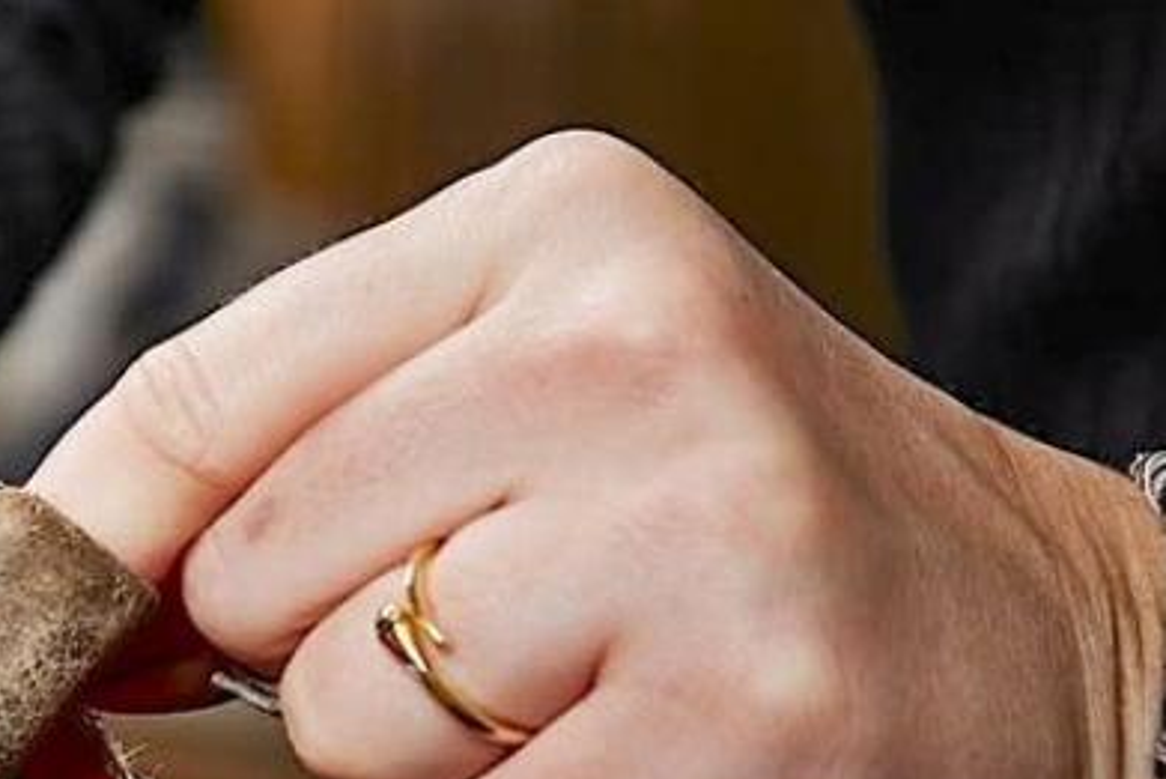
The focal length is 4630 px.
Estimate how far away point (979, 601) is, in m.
0.49
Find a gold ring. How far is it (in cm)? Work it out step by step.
Position in the image: (427, 649)
Endpoints: (407, 562), (508, 750)
Size in the image = √((508 − 407)² + (750 − 562)²) = 213 px
Physical size ≈ 2.2 cm
Distance = focal length × physical size / size in the image = 4630 × 2.2 / 213 = 47.8 cm
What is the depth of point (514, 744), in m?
0.47
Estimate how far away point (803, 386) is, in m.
0.48
